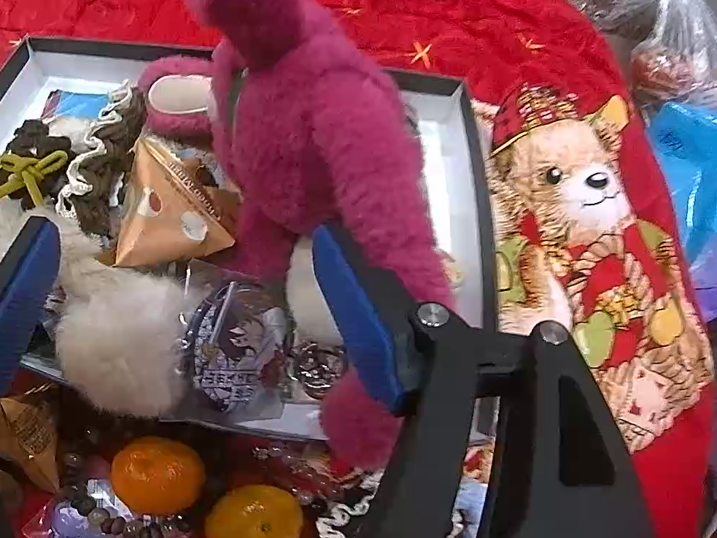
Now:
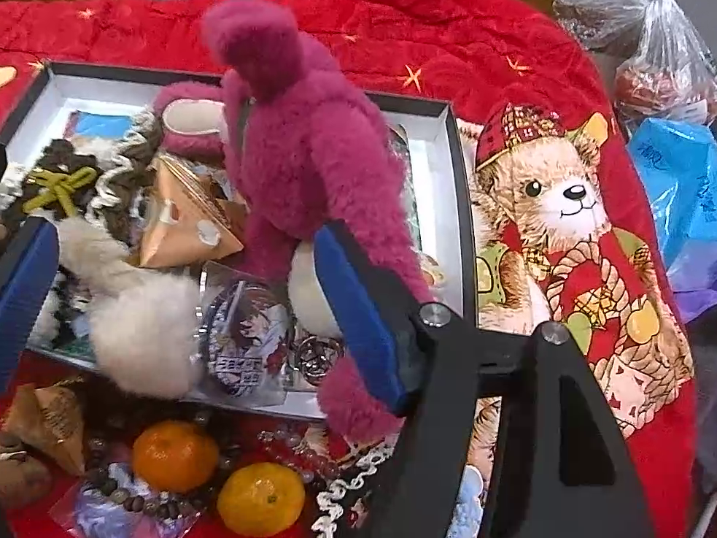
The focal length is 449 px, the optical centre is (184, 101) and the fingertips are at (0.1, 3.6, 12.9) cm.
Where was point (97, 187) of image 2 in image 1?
[68, 173]
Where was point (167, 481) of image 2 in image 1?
[149, 503]
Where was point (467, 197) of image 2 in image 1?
[484, 184]
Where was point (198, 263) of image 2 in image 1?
[183, 261]
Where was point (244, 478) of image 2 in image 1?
[235, 502]
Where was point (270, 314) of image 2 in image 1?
[265, 319]
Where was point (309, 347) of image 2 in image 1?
[310, 355]
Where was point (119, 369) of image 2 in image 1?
[90, 382]
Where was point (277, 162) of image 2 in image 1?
[274, 143]
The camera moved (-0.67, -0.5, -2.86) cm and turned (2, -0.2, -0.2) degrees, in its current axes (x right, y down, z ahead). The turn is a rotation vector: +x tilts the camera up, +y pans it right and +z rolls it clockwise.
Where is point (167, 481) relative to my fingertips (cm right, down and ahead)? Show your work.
In image 1: (149, 503)
Lens distortion: too large to triangulate
Depth by eye ≈ 15.0 cm
Right of the camera ≈ -0.8 cm
Down from the camera ≈ 17.3 cm
From the fingertips = (right, down, depth) − fingertips = (-0.8, 17.3, 15.0) − (0.1, 3.6, 12.9) = (-0.9, 13.7, 2.1) cm
Would the fingertips close on that exact spot? no
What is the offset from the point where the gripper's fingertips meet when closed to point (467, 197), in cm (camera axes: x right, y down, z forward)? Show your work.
In image 1: (484, 184)
Lens distortion: too large to triangulate
Depth by eye ≈ 22.2 cm
Right of the camera ≈ 16.7 cm
Down from the camera ≈ 5.6 cm
From the fingertips = (right, down, depth) − fingertips = (16.7, 5.6, 22.2) − (0.1, 3.6, 12.9) = (16.6, 2.0, 9.3) cm
Would the fingertips close on that exact spot? no
